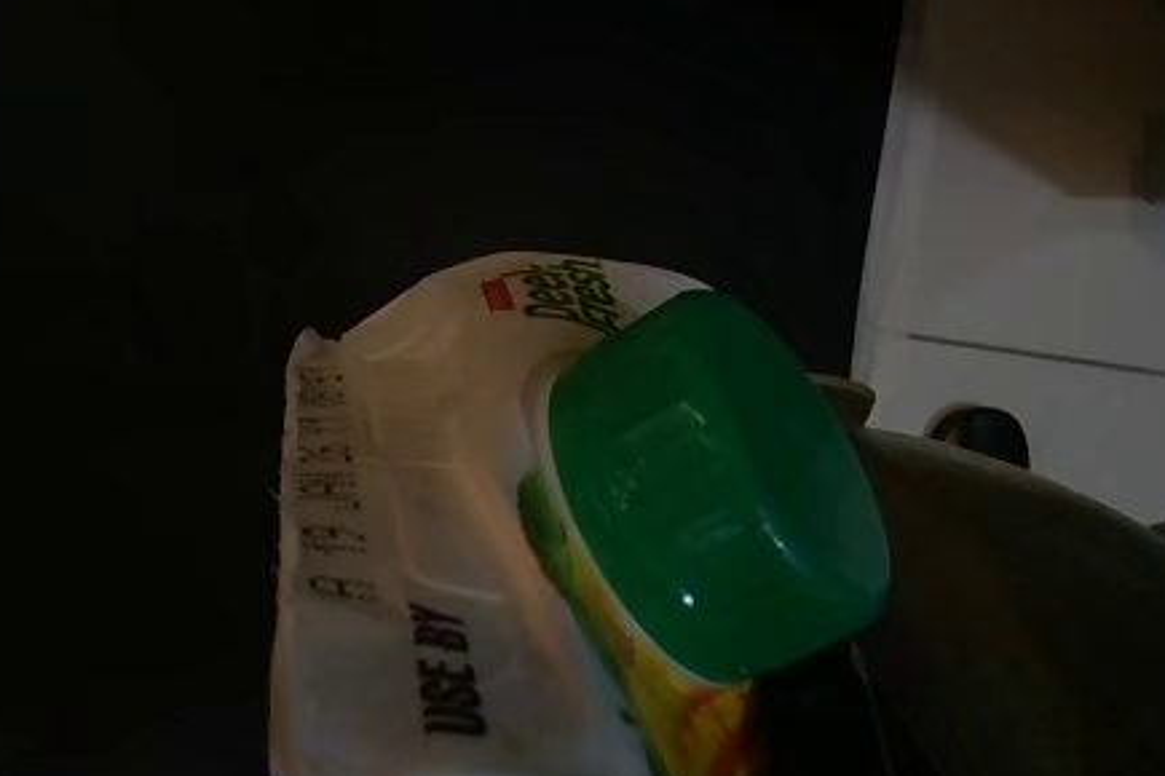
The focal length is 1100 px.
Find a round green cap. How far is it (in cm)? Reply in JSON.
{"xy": [711, 480], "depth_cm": 6.9}
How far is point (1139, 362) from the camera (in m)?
0.625
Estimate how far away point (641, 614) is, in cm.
7.2
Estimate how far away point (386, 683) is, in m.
0.068
